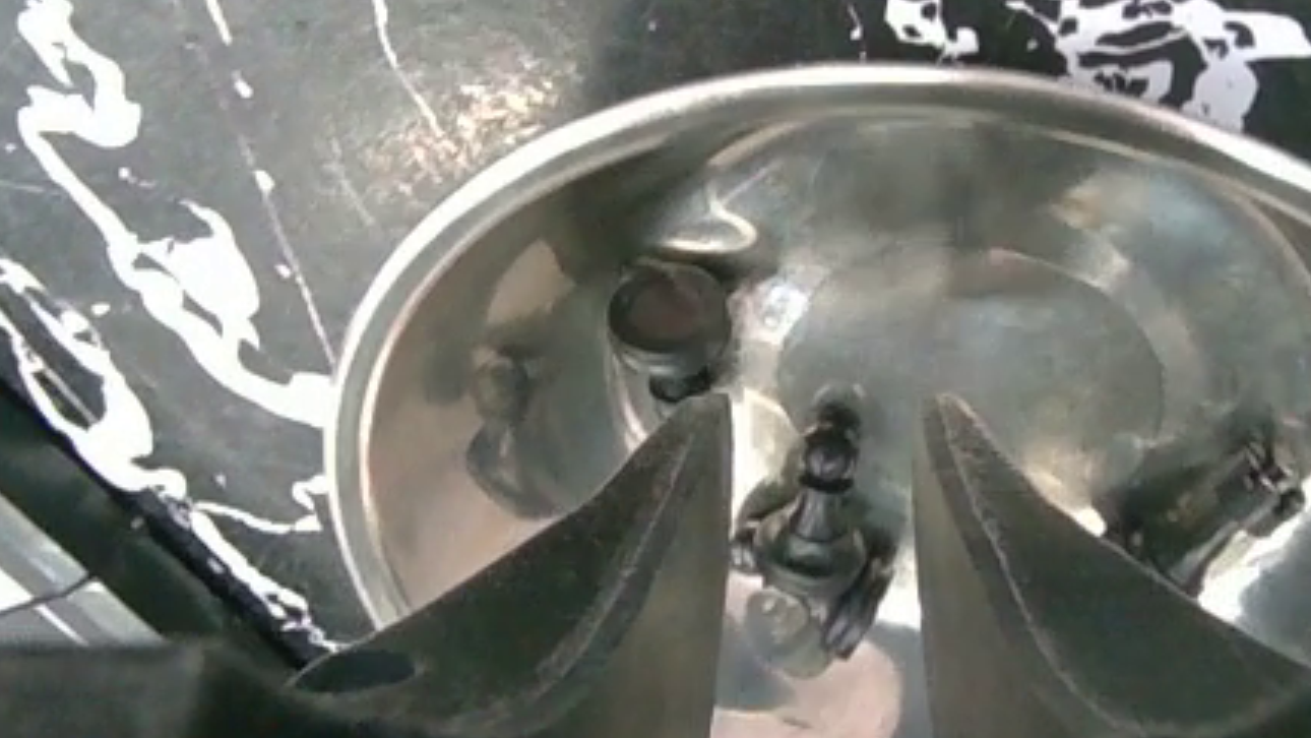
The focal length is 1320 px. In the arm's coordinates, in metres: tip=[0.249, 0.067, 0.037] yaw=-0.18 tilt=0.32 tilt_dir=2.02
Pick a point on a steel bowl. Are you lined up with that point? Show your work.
Steel bowl: pixel (998, 239)
Spot straight below the gripper: (859, 303)
Error right in the image ≈ 0.017 m
Error up in the image ≈ 0.011 m
Image right, in the arm's axes = (cos(yaw), sin(yaw)) = (cos(-0.18), sin(-0.18)) = (0.984, -0.179)
Image up, in the arm's axes = (-sin(yaw), cos(yaw)) = (0.179, 0.984)
Move = error right × image right + error up × image up = 0.017 × (0.984, -0.179) + 0.011 × (0.179, 0.984) = (0.019, 0.008) m
Goal = tip + move = (0.249, 0.067) + (0.019, 0.008) = (0.268, 0.075) m
Length of the move = √(0.019² + 0.008²) = 0.021 m
Lined up (within 0.02 m)? 0.021 ≥ 0.02, so no
